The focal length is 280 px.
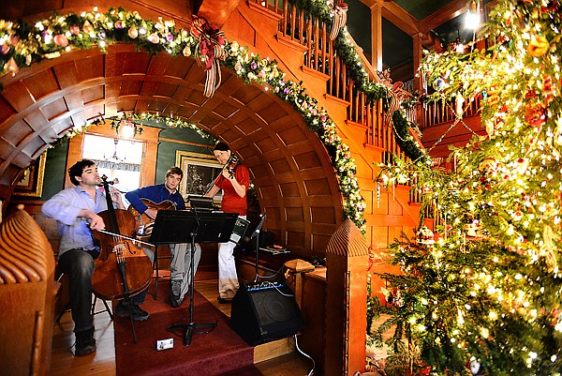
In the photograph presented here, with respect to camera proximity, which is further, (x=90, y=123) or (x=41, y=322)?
(x=90, y=123)

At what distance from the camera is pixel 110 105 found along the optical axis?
3594 millimetres

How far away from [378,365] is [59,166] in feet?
19.5

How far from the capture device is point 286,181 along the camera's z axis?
4320 mm

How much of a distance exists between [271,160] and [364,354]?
296 centimetres

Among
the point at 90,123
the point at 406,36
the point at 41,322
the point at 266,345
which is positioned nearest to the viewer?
the point at 41,322

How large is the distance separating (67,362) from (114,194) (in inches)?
60.8

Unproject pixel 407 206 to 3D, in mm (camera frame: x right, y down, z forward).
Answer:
(1937, 286, 4203)

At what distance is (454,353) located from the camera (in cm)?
149

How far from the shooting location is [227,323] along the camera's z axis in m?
2.88

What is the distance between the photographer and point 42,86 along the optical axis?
234 cm

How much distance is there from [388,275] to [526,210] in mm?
958

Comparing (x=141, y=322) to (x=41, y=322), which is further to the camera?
(x=141, y=322)

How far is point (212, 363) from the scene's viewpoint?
88.1 inches

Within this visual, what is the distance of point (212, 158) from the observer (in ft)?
22.0

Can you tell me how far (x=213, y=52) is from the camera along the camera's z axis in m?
2.55

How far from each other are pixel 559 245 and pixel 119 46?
327cm

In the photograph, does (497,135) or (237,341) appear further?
(237,341)

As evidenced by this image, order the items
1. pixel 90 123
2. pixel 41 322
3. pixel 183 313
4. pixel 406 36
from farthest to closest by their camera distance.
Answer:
pixel 406 36 → pixel 90 123 → pixel 183 313 → pixel 41 322

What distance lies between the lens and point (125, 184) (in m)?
5.84

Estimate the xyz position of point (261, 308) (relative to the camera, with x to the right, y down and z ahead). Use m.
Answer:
(-0.18, 1.10, 2.52)

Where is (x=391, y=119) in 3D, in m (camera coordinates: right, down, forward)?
(1.66, -1.02, 4.12)

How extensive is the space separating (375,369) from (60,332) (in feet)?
9.58
